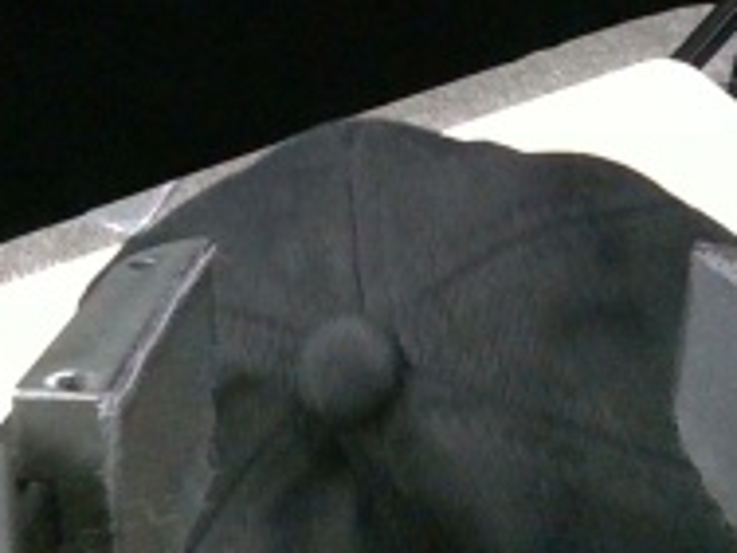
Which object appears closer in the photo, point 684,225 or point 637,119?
point 684,225

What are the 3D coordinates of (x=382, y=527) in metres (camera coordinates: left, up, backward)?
(-0.002, -0.039, -0.136)

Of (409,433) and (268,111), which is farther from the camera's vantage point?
(268,111)

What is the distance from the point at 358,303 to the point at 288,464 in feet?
0.097

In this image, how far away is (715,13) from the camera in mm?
1310

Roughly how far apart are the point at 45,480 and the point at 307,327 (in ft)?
0.216

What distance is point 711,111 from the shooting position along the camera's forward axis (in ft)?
1.759

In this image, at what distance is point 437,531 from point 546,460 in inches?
0.78

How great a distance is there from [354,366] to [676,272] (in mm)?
72

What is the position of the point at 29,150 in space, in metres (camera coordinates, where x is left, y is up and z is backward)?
(0.463, 0.172, -1.151)

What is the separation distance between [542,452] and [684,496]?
0.021m

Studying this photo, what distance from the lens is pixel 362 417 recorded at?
0.130 metres

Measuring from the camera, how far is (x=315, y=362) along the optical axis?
13.0 centimetres

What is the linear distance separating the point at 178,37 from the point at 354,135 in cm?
102.4

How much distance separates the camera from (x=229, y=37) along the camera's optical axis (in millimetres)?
1144

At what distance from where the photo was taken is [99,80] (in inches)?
44.06

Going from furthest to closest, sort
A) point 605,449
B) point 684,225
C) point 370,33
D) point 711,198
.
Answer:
point 370,33
point 711,198
point 684,225
point 605,449

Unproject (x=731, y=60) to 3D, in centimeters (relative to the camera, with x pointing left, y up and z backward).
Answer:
(-68.0, 40.5, -158.0)

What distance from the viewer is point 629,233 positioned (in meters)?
0.162

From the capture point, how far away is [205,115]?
1.218 m

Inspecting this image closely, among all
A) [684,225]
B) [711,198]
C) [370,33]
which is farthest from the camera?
[370,33]

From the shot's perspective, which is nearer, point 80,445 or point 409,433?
point 80,445

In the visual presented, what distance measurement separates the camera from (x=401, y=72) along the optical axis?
4.220ft
